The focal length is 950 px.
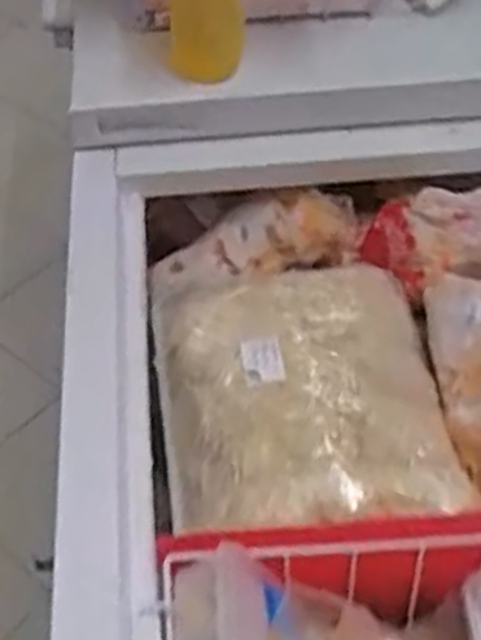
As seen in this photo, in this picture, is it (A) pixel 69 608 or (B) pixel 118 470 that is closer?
(A) pixel 69 608

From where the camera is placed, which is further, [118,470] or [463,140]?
[463,140]

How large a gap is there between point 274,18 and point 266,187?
241 millimetres

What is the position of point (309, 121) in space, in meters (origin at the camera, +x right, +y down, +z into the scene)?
(0.085, -0.245, 1.167)

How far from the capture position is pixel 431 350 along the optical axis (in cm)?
102.5

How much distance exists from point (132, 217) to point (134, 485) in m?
0.354

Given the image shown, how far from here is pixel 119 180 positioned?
3.563 feet

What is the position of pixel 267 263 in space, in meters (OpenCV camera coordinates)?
(0.032, -0.067, 1.122)

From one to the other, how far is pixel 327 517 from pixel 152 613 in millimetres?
188

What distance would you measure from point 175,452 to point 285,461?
123 mm

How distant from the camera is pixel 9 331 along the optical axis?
2.021 metres

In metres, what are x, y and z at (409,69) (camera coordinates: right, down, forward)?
(0.218, -0.326, 1.235)

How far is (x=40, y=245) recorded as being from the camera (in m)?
2.163

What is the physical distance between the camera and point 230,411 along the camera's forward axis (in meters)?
0.970

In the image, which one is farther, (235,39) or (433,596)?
(235,39)

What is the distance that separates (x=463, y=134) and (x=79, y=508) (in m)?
0.639

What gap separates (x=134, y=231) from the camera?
1078mm

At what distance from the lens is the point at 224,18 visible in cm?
110.4

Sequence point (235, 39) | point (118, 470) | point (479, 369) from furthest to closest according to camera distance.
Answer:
point (235, 39)
point (479, 369)
point (118, 470)

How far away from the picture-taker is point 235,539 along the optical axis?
0.811m

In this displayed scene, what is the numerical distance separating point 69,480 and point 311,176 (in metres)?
0.529

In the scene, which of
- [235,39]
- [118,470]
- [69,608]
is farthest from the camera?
[235,39]

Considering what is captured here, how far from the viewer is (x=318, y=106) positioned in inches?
46.08
